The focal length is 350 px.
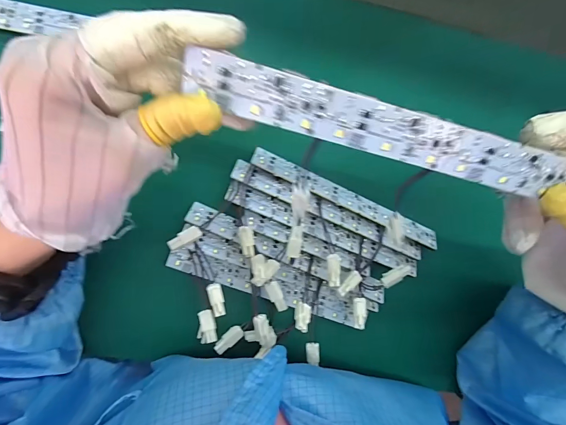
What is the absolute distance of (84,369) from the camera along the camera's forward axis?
11.06 inches

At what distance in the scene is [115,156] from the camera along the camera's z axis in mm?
149

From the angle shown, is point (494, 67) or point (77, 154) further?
point (494, 67)

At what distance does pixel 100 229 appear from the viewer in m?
0.178

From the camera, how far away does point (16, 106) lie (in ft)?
0.434

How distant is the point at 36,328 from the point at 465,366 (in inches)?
14.34

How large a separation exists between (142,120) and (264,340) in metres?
0.214

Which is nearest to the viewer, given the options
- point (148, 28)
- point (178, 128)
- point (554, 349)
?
point (148, 28)

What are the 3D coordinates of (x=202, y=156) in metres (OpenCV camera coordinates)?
(-0.081, -0.056, 0.348)

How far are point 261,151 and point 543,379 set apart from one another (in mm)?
283

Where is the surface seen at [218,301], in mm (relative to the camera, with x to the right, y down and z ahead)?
(-53, 73, 281)

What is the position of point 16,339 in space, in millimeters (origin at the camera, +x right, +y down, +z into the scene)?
(-162, 77, 208)

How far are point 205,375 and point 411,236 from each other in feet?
0.722

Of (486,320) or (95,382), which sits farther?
(486,320)

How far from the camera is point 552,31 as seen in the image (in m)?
0.326

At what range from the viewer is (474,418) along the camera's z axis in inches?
13.05

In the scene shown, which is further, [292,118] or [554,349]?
[554,349]

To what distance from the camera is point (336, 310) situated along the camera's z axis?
32.6 centimetres

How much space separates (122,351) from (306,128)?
0.944ft

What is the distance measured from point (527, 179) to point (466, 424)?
28.1cm

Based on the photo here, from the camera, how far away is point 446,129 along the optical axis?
0.530 ft

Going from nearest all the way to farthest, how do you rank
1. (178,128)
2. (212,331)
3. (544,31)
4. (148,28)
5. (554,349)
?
1. (148,28)
2. (178,128)
3. (554,349)
4. (212,331)
5. (544,31)

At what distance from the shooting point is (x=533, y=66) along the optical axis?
1.120 feet
